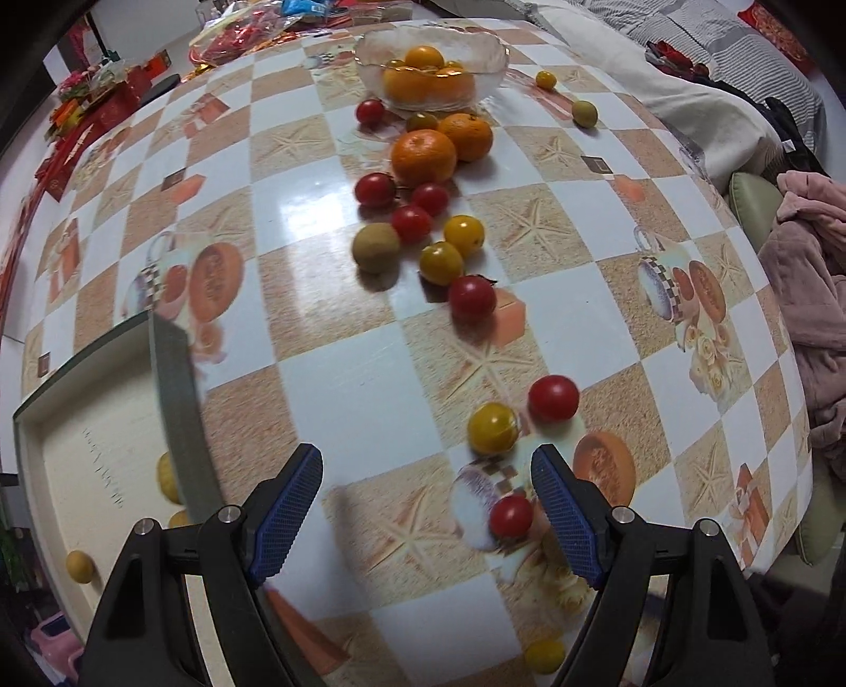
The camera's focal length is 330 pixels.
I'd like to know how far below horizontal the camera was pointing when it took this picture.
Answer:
73 degrees
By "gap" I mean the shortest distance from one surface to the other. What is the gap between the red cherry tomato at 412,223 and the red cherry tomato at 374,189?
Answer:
1.3 cm
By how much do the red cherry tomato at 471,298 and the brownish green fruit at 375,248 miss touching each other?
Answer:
2.9 cm
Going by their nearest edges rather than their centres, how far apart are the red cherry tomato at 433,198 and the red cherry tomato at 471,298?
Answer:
4.6 cm
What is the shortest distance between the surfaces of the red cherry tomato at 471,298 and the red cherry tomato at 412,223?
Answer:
3.1 cm
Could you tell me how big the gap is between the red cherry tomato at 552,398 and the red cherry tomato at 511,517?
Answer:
3.5 cm
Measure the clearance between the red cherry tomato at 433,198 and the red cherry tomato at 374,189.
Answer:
1.0 cm
